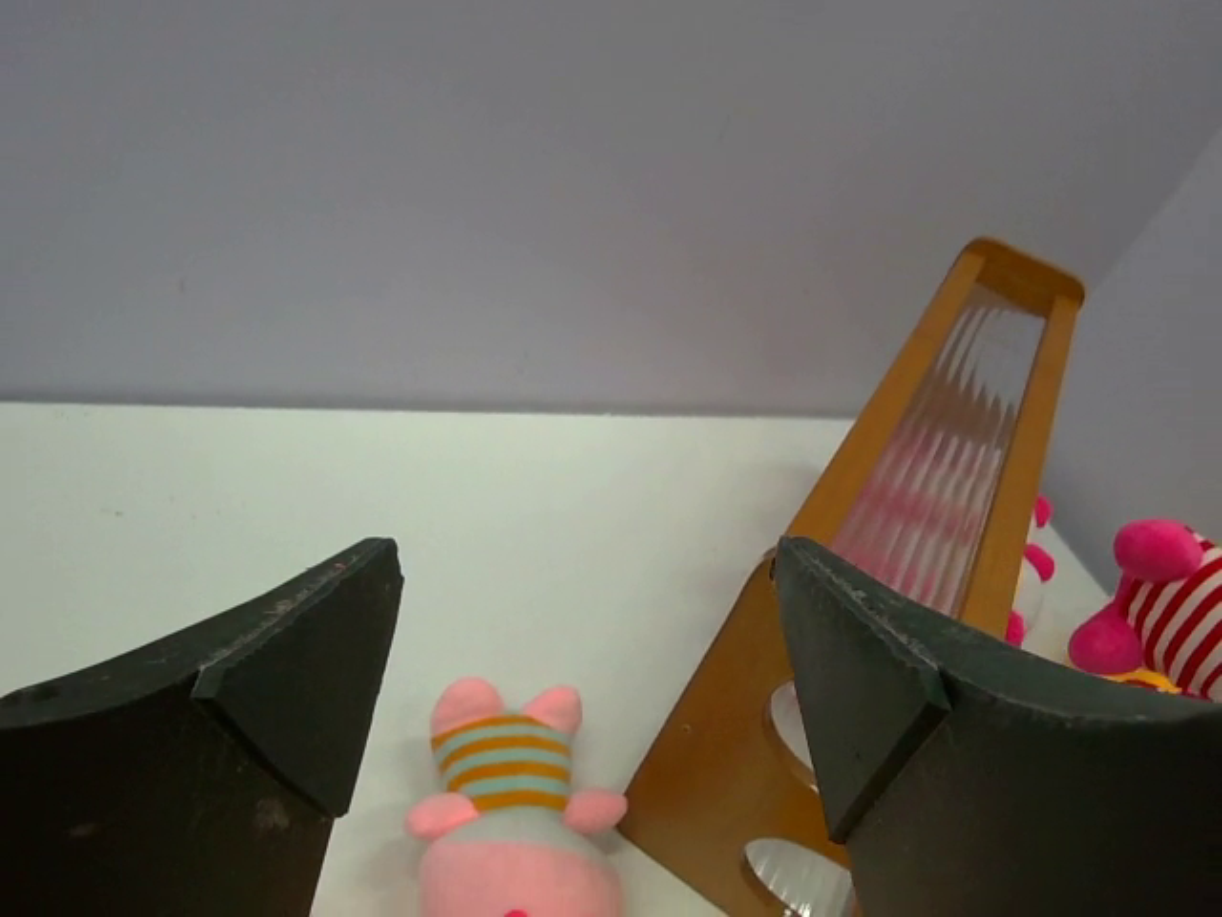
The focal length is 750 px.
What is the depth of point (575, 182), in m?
0.64
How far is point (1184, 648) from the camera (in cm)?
41.8
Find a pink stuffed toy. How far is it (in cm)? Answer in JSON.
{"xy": [510, 854], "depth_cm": 40.5}
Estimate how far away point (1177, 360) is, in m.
0.80
